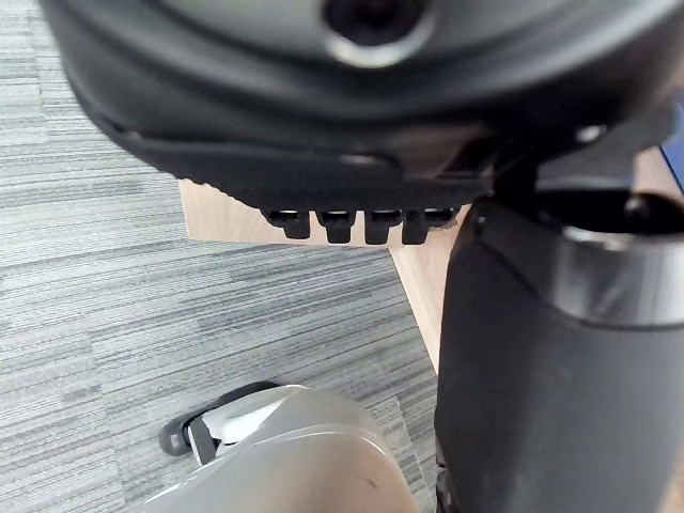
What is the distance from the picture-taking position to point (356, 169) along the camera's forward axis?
1.90 inches

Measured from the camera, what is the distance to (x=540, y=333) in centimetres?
4.2

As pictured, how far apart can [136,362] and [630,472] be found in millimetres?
625

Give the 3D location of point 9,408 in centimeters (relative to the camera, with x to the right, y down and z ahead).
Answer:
(-48.6, 19.0, 43.3)

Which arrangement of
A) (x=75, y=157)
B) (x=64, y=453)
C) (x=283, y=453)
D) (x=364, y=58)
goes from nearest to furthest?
1. (x=364, y=58)
2. (x=283, y=453)
3. (x=64, y=453)
4. (x=75, y=157)

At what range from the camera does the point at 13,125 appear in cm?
50.9

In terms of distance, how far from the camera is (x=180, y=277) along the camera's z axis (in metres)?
0.564

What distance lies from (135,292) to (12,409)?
22.0 cm

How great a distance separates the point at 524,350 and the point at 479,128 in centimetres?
3.0

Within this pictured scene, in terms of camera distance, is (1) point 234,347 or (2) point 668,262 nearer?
(2) point 668,262

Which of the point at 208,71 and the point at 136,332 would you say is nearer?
the point at 208,71

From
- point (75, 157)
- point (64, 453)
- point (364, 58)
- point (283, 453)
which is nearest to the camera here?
point (364, 58)

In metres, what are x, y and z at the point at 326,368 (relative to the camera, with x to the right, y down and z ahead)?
(-0.057, 0.185, 0.621)

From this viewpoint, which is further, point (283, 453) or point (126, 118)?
point (283, 453)

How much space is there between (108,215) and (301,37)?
25.72 inches

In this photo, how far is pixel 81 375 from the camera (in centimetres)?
48.2

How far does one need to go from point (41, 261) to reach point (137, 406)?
0.266 meters

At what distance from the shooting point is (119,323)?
1.692ft

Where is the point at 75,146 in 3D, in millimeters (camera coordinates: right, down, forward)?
(-480, -216, 541)

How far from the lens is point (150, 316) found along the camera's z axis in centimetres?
53.5

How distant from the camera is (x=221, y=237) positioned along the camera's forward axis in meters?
0.544

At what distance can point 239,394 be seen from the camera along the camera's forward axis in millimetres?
558

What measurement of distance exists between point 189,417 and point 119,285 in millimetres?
245
